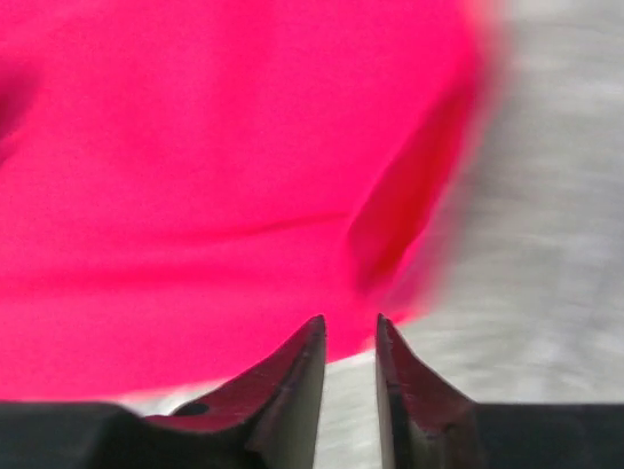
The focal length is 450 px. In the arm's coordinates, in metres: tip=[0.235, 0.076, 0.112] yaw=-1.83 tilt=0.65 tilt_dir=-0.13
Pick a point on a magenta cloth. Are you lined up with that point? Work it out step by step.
Magenta cloth: at (220, 172)
Spot straight below the gripper: (376, 263)
Gap right in the image ≈ -0.086 m
Gap up in the image ≈ 0.050 m
Image right, in the arm's axes = (cos(yaw), sin(yaw)) = (cos(-1.83), sin(-1.83)) = (-0.256, -0.967)
Image up, in the arm's axes = (-sin(yaw), cos(yaw)) = (0.967, -0.256)
Move = gap right * image right + gap up * image up = -0.086 * (-0.256, -0.967) + 0.050 * (0.967, -0.256) = (0.070, 0.070) m
Target = tip + move = (0.235, 0.076) + (0.070, 0.070) = (0.305, 0.146) m
Length of the move = sqrt(0.070^2 + 0.070^2) = 0.099 m
Lined up (within 0.02 m)? 0.099 >= 0.02, so no
